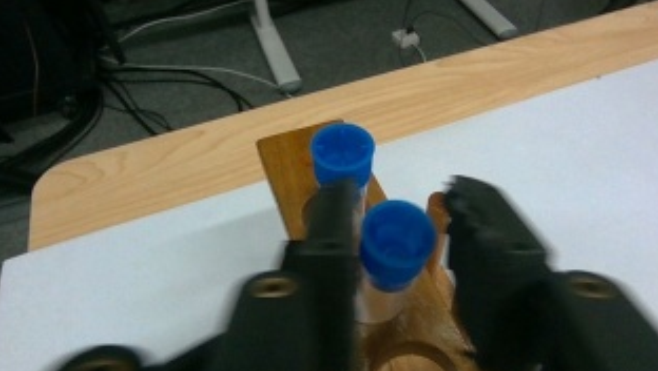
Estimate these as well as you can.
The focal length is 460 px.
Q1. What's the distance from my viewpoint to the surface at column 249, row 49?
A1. 157.0 centimetres, roughly.

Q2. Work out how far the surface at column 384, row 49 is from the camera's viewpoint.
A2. I'd estimate 150.3 centimetres.

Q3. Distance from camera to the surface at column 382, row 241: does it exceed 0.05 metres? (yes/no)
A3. Yes

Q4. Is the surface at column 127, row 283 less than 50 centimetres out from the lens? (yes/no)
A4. Yes

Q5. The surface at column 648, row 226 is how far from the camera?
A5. That's 23.6 centimetres.

